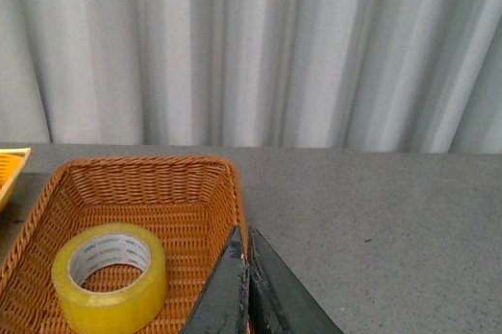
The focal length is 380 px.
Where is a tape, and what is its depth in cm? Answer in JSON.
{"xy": [98, 315], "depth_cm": 33.9}
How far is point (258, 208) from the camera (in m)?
0.547
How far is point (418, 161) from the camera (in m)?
0.668
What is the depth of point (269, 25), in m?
0.601
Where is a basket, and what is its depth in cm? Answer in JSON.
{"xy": [186, 198], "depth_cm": 54.0}
